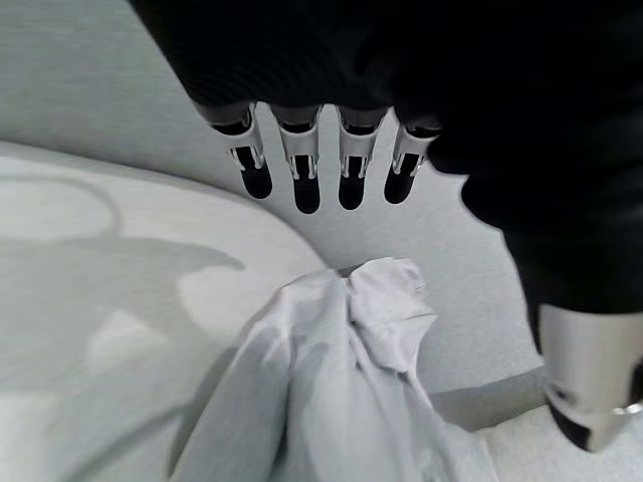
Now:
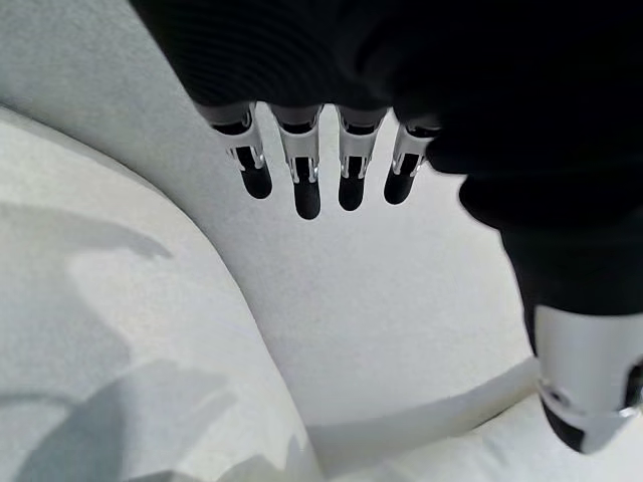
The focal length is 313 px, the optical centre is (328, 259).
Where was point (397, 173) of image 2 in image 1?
on the gripper
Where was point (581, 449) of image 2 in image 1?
on the gripper
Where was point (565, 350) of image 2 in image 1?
on the gripper
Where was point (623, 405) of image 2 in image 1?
on the gripper
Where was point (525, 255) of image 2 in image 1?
on the gripper
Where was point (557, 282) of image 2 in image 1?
on the gripper
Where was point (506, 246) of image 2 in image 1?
on the gripper
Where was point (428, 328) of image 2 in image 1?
hidden
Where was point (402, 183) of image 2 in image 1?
on the gripper
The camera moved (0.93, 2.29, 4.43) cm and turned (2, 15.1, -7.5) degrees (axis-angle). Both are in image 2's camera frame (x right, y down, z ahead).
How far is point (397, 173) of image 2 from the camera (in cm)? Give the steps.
Match in image 1: it moves with the camera, so can't triangulate
Depth ≈ 16.2 cm
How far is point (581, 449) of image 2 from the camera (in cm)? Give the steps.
Match in image 1: it moves with the camera, so can't triangulate
Depth ≈ 10.1 cm
